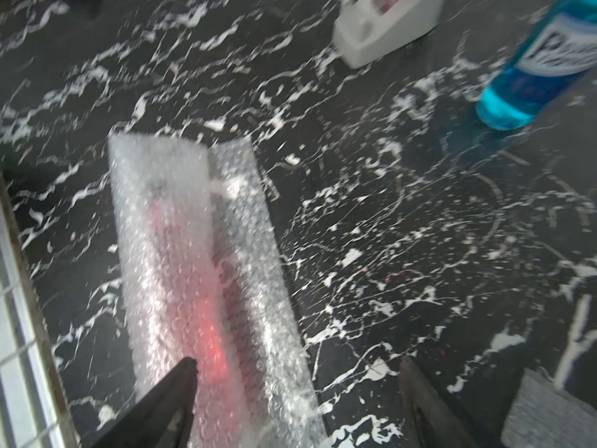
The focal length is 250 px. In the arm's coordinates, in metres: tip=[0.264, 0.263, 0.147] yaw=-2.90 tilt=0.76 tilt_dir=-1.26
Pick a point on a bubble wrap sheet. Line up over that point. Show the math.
Bubble wrap sheet: pixel (206, 296)
Spot straight below the gripper: (310, 333)
Offset right in the image ≈ -0.084 m
Offset up in the image ≈ 0.029 m
Image right, in the arm's axes = (cos(yaw), sin(yaw)) = (cos(-2.90), sin(-2.90)) = (-0.971, -0.239)
Image up, in the arm's axes = (-sin(yaw), cos(yaw)) = (0.239, -0.971)
Move = offset right * image right + offset up * image up = -0.084 * (-0.971, -0.239) + 0.029 * (0.239, -0.971) = (0.088, -0.008) m
Goal = tip + move = (0.264, 0.263) + (0.088, -0.008) = (0.352, 0.255) m
Distance to move = sqrt(0.088^2 + (-0.008)^2) = 0.088 m
Lined up to begin with (within 0.02 m)? 0.088 >= 0.02, so no
